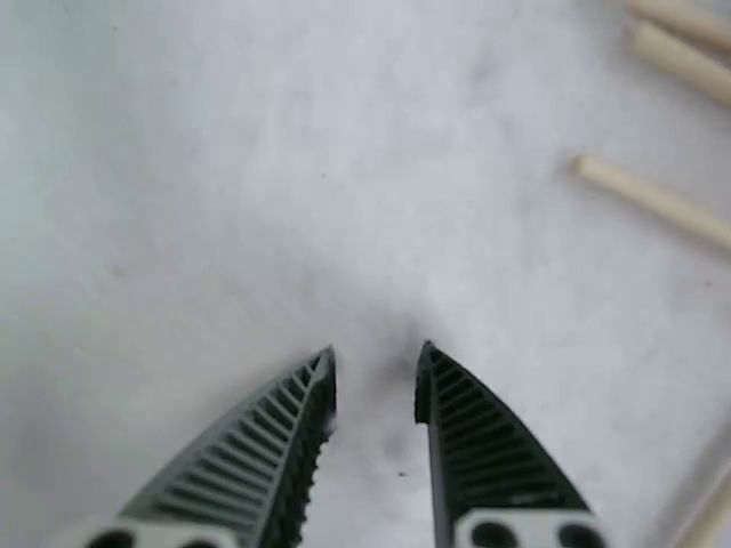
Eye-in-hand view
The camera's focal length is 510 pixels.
What's the depth of point (706,215) in this frame (cm)?

11.5

Looking at this photo, what's the depth of point (71,379) (cm)?

14.3

What's the depth to point (25,228) (cm)?

14.1

Distance of point (690,365) from the lens (cm)?

11.9

Using depth, how far is point (690,365) from point (25,228) (cm)?

17.2

